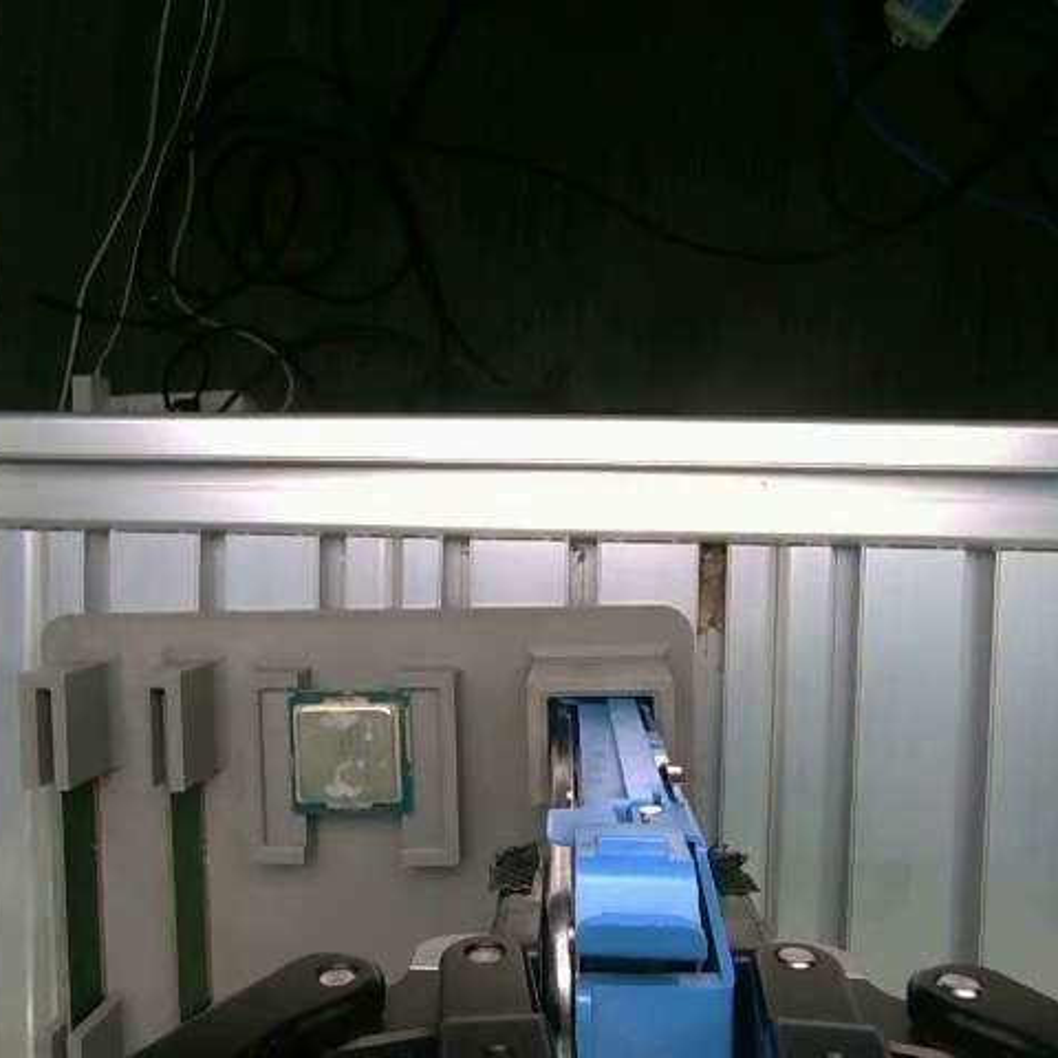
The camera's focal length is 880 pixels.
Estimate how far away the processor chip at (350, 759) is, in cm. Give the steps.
True size ≈ 3.6 cm
Opposite edges: (349, 693), (352, 812)
Apparent size = √((352 - 349)² + (812 - 693)²) = 119 px
Depth = focal length · true size / apparent size = 880 · 3.6 / 119 = 26.6 cm
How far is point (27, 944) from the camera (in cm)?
28.9
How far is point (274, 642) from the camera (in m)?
0.267
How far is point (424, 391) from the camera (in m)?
1.110
